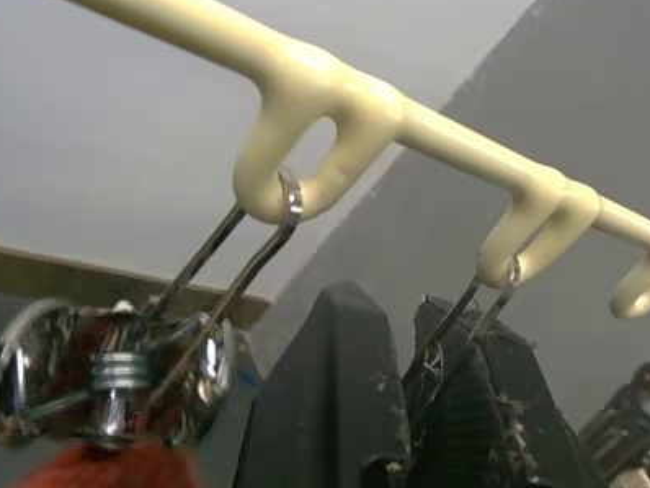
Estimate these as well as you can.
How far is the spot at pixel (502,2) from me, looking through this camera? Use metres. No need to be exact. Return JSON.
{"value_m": 0.83}
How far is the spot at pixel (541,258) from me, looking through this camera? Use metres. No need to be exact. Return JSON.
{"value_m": 0.10}
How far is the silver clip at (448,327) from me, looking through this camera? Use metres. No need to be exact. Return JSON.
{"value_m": 0.09}
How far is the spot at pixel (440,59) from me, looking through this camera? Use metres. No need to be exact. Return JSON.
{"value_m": 0.87}
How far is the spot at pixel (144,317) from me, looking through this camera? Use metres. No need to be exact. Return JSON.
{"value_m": 0.11}
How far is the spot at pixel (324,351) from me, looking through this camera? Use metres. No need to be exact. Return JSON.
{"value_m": 0.07}
